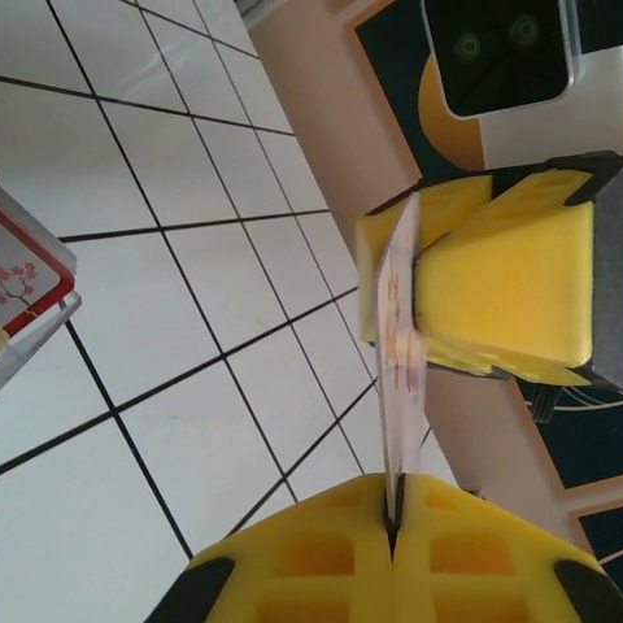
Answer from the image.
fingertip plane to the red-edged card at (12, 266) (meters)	0.104
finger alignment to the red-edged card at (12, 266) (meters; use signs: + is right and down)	(-0.138, -0.005)
